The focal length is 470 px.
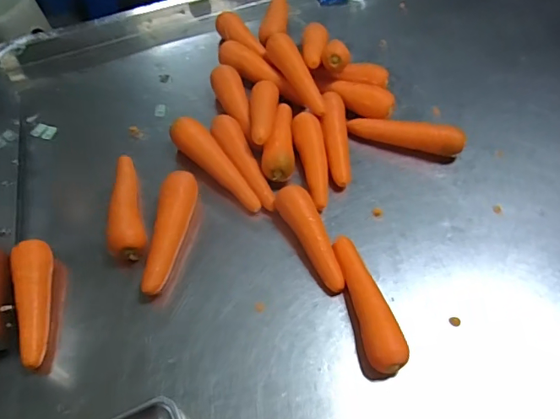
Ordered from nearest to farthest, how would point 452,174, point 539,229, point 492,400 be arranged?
point 492,400 < point 539,229 < point 452,174

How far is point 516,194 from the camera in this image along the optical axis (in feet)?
2.195

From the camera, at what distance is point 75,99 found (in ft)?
2.651

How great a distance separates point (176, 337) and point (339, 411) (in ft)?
0.689

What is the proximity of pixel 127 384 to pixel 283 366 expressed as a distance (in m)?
0.180

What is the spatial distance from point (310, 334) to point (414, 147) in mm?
329

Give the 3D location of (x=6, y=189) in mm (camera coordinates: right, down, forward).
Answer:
(-376, -27, 646)

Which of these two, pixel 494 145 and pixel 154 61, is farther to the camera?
pixel 154 61

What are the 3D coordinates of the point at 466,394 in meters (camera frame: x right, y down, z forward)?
(0.207, 0.205, 0.513)

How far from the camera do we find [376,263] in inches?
24.05

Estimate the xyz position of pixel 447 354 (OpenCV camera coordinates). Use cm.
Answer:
(19.4, 16.9, 53.9)

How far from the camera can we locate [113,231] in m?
0.595

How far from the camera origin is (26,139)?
0.746 metres

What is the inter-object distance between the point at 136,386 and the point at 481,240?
1.546 ft

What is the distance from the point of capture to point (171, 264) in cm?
60.2

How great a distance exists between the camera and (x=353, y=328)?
56.1cm

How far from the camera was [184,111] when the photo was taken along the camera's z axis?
2.566ft

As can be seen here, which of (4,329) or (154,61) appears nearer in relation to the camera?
(4,329)

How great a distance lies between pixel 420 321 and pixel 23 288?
48.2 centimetres

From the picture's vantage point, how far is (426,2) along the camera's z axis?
3.122 feet

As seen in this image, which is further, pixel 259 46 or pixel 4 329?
pixel 259 46

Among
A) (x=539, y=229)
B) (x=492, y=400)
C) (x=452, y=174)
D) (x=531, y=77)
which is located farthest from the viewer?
(x=531, y=77)

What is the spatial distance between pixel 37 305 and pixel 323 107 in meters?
0.476
